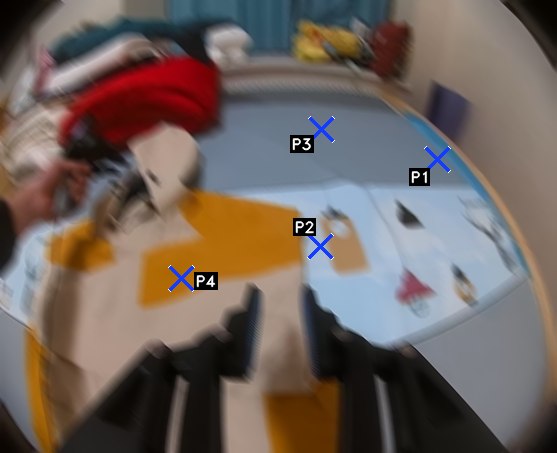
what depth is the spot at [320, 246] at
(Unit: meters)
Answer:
0.34 metres
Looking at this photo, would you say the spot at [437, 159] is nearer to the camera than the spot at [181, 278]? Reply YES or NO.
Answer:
NO
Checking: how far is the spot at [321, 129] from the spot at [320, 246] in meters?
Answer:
0.42 metres
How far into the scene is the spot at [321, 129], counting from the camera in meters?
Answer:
0.58 metres
